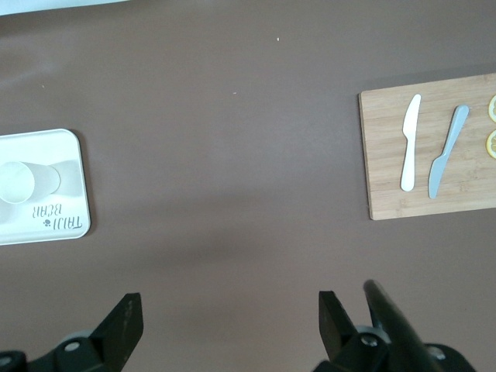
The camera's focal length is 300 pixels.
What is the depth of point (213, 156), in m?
0.580
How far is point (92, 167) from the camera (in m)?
0.598
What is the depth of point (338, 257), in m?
0.578
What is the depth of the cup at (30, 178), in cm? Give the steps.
Actual span ~ 6.2 cm
Edge pixels: (30, 163), (30, 198)
Span in the image = 198 - 163 = 35 px
Depth = focal length * actual span / span in the image = 300 * 6.2 / 35 = 53.1 cm
